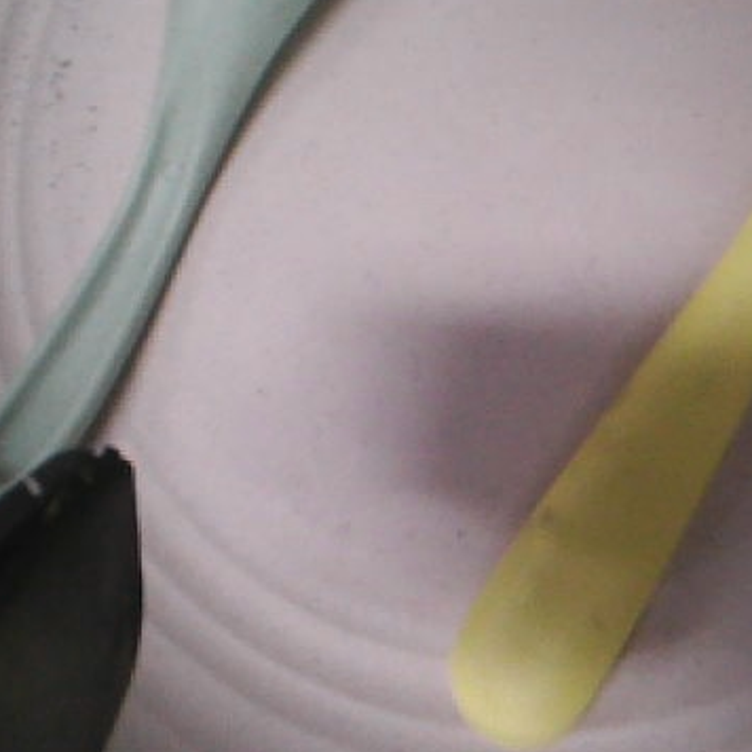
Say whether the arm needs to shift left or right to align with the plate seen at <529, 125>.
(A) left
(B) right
B
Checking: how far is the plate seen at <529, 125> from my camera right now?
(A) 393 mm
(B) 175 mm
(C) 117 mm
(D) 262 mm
B
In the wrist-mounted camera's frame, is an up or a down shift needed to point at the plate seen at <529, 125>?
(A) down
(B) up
B
